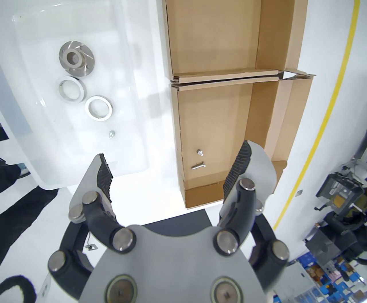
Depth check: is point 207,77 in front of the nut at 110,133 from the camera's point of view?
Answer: yes
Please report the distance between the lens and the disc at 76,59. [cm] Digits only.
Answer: 22.3
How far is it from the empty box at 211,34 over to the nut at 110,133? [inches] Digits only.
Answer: 11.4
